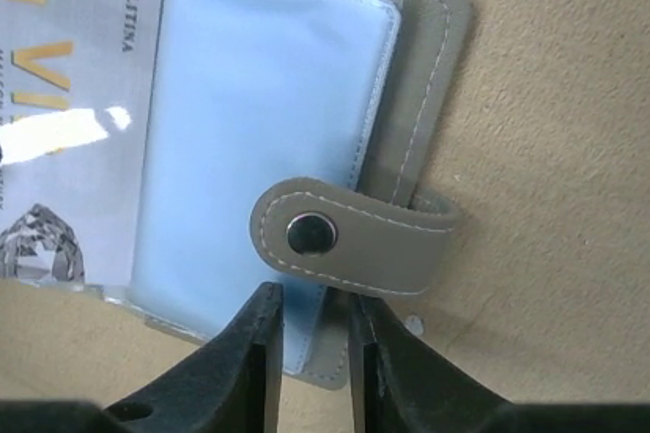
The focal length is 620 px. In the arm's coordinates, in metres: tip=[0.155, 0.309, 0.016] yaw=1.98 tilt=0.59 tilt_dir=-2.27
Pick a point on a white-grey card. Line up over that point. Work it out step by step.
White-grey card: at (21, 18)
Going straight down, the gripper lands at: (315, 295)
Offset right in the image: about -0.062 m
Offset up in the image: about 0.064 m
Image right, in the arm's axes = (cos(yaw), sin(yaw)) = (cos(1.98), sin(1.98)) = (-0.398, 0.917)
Image up, in the arm's axes = (-sin(yaw), cos(yaw)) = (-0.917, -0.398)
Move = offset right * image right + offset up * image up = -0.062 * (-0.398, 0.917) + 0.064 * (-0.917, -0.398) = (-0.034, -0.082) m
Target = tip + move = (0.155, 0.309) + (-0.034, -0.082) = (0.121, 0.227) m
Length of the move = sqrt((-0.034)^2 + (-0.082)^2) = 0.089 m
Lined up already (within 0.02 m)? 0.089 >= 0.02, so no
